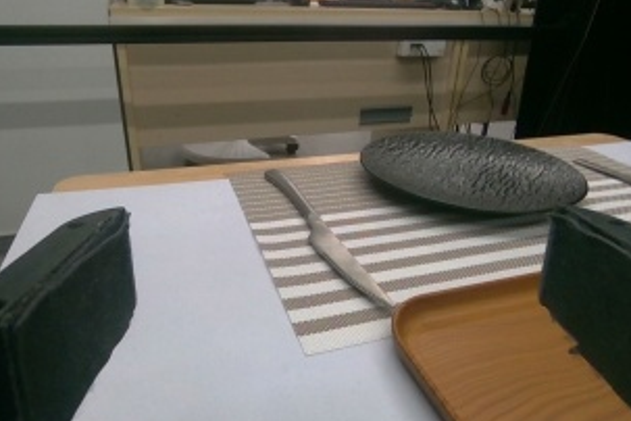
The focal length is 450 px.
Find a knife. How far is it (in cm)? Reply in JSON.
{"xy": [323, 242], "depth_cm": 33.1}
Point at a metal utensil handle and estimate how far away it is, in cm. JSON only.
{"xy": [275, 178], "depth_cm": 44.2}
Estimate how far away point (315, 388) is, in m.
0.215
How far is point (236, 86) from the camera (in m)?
1.449
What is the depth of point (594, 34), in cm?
133.9
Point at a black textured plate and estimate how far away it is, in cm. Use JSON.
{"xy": [471, 171], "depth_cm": 45.7}
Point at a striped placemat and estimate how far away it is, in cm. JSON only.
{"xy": [427, 251], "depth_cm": 33.1}
